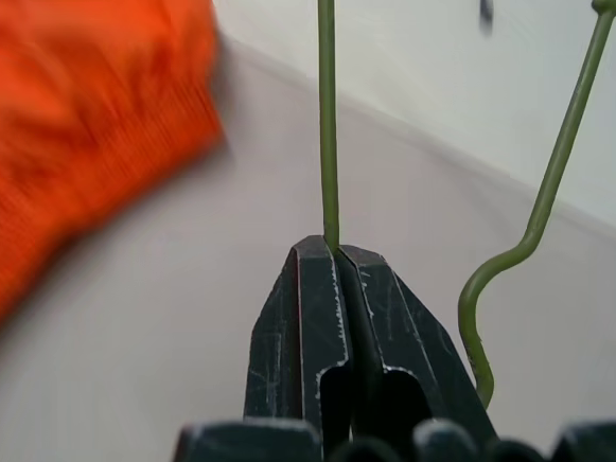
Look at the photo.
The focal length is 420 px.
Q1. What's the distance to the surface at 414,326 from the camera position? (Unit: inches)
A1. That's 2.6in.

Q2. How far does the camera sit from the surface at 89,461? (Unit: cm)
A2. That's 13.4cm.

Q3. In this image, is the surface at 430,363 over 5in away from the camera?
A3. no

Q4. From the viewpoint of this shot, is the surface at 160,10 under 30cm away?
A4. yes

